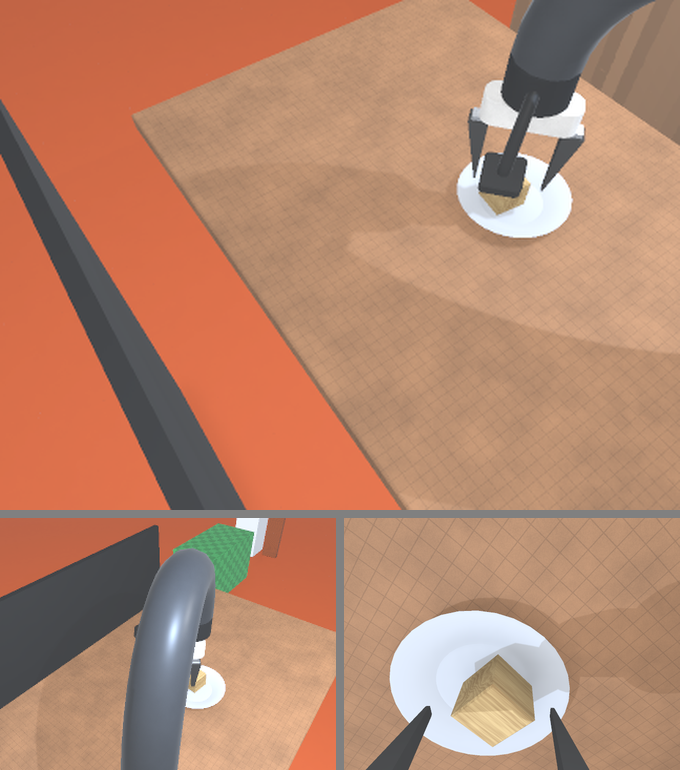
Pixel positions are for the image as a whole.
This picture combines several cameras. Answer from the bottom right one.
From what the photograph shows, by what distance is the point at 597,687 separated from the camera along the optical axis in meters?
0.20

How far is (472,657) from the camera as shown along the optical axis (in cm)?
18.5

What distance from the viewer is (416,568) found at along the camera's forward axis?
0.519 feet

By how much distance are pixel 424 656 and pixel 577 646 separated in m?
0.13

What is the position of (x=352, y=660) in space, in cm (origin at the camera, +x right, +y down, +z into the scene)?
(-14.3, 1.5, 19.5)

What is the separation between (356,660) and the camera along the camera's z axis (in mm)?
194

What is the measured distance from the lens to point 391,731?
23.3 centimetres

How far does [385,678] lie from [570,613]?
17.6cm

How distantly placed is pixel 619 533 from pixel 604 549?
0.041 ft

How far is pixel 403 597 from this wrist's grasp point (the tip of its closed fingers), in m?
0.11

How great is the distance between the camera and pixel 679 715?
0.21 meters

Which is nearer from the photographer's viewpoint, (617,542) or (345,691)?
(617,542)

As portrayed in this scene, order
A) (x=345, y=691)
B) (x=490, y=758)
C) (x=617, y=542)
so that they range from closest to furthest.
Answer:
(x=617, y=542) < (x=345, y=691) < (x=490, y=758)

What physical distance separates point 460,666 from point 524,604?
0.08 m

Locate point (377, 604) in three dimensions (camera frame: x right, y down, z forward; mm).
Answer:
(-106, -31, 171)

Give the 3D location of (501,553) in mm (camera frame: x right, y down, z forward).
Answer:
(-8, -63, 152)

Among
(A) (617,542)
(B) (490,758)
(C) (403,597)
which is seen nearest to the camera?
(A) (617,542)

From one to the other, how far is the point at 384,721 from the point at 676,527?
11.81 inches

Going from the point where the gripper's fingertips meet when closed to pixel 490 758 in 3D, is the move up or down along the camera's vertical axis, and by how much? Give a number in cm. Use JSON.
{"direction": "down", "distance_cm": 8.5}

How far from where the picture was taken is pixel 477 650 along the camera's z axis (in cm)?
18.2

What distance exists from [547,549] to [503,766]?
236mm

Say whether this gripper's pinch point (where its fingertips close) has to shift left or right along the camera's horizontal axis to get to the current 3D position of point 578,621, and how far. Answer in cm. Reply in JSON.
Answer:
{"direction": "right", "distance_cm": 6.8}

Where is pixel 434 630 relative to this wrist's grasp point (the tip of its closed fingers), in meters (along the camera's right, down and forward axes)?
(-0.043, -0.056, 0.011)

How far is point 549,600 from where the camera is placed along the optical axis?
166 millimetres

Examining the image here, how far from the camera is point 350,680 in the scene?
0.672 feet

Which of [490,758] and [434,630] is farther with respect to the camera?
[490,758]

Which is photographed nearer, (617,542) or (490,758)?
(617,542)
